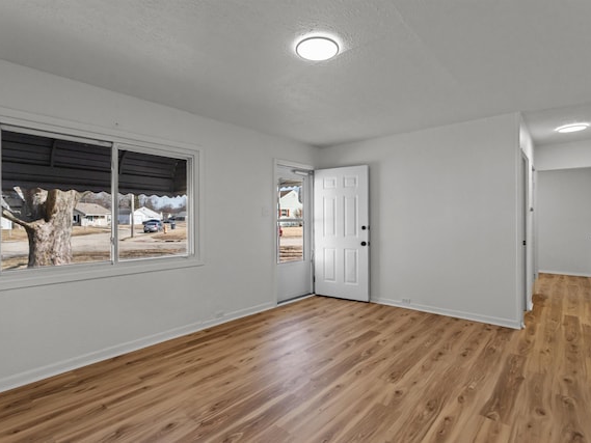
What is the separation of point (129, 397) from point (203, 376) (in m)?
0.54

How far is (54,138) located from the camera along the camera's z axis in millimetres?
2953

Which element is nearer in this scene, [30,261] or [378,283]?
[30,261]

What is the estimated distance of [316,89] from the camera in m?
3.16

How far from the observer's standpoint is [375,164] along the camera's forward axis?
5016mm

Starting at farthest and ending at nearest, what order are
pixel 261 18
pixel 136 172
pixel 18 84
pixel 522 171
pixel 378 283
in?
pixel 378 283, pixel 522 171, pixel 136 172, pixel 18 84, pixel 261 18

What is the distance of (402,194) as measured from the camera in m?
4.76

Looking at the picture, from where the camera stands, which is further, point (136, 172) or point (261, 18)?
point (136, 172)

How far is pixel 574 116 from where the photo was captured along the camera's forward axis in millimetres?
3887

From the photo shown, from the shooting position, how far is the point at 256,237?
180 inches

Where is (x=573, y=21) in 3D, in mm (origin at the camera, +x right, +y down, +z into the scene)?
(1691, -1217, 2048)

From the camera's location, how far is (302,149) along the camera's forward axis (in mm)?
5335

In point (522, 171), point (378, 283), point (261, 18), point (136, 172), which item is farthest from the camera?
point (378, 283)

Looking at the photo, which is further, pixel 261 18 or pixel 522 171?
pixel 522 171

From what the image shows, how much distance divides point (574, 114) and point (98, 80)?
491 centimetres

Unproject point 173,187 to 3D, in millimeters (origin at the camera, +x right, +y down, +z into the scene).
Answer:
(-1358, -384, 3873)

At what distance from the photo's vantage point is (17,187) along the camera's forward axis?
276cm

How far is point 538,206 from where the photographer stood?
293 inches

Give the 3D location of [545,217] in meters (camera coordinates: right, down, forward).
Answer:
(5.47, -0.09, 7.38)

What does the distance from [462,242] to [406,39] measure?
109 inches

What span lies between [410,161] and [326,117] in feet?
4.70

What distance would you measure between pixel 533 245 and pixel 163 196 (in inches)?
228

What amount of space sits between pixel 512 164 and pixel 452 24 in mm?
2347
